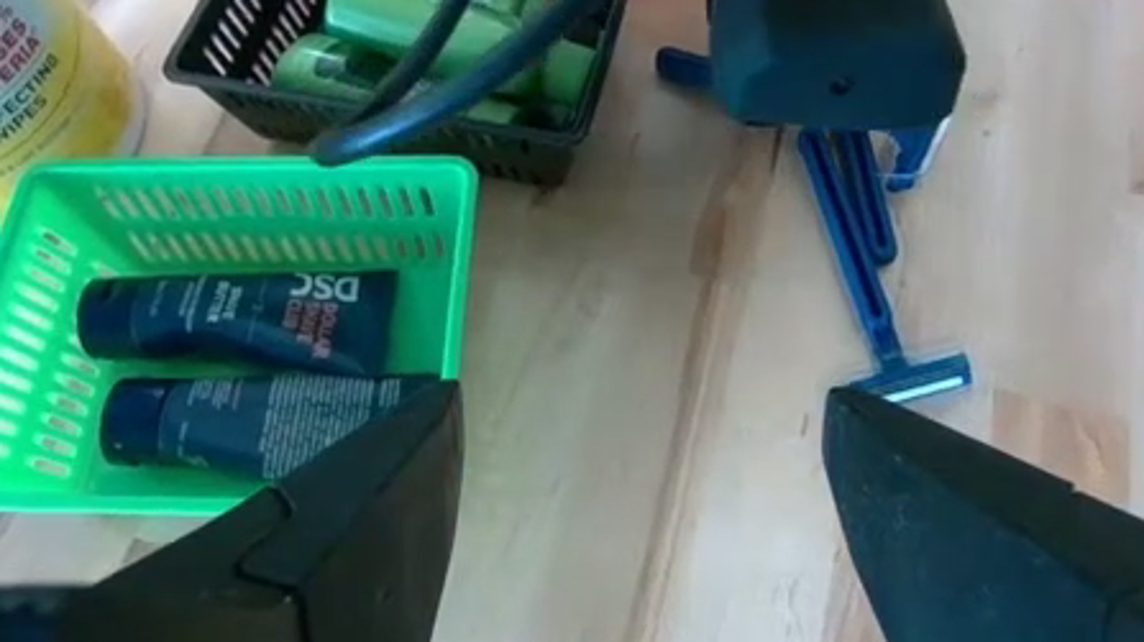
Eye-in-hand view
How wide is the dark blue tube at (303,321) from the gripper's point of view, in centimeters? Around 2.9 centimeters.
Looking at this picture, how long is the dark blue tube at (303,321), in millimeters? Around 105 millimeters.
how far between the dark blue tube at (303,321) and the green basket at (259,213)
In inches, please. Around 1.6 inches.
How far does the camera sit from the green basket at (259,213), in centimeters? Around 28.9 centimeters.
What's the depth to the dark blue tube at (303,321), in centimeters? Around 28.5 centimeters.
